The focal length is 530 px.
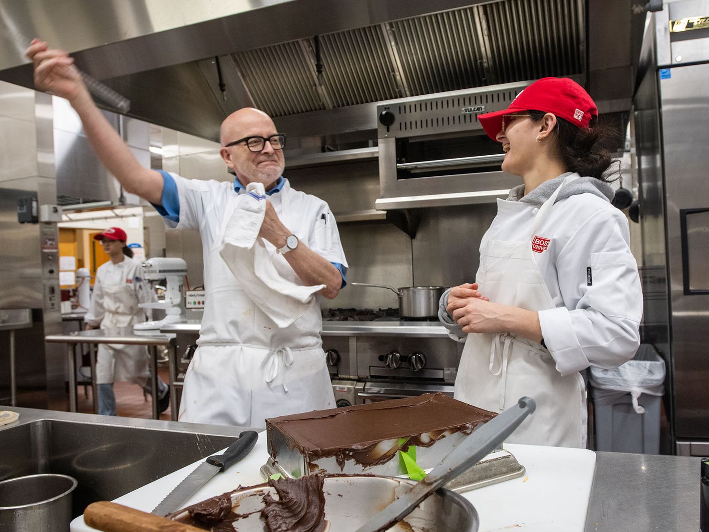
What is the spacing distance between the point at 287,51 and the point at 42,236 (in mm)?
3263

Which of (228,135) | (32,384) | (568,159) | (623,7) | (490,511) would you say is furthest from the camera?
(32,384)

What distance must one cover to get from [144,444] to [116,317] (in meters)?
4.60

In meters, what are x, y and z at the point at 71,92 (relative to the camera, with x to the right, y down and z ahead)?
(-0.74, -0.45, 1.39)

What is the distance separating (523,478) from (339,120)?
2772 millimetres

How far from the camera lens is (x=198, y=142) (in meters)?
4.45

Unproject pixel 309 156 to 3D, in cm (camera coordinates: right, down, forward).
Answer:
(-28, -69, 330)

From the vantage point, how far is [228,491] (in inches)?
28.7

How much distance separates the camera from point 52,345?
4.91 metres

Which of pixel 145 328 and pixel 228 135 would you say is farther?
pixel 145 328

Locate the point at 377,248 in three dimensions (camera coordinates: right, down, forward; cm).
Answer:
(16, -12, 360)

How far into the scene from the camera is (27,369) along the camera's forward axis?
495 cm

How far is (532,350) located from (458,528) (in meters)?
0.86

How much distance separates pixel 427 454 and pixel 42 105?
5.56m

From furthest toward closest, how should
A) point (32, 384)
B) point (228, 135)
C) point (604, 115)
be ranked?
point (32, 384) > point (604, 115) > point (228, 135)

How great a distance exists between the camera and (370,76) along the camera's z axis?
10.1 ft

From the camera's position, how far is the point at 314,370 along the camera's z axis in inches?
69.8

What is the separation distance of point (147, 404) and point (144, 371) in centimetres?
54

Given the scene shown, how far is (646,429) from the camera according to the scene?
2.12 m

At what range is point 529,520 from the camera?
27.3 inches

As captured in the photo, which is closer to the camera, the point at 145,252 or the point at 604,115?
the point at 604,115

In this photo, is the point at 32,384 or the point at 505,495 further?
the point at 32,384

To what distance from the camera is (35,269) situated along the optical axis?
193 inches
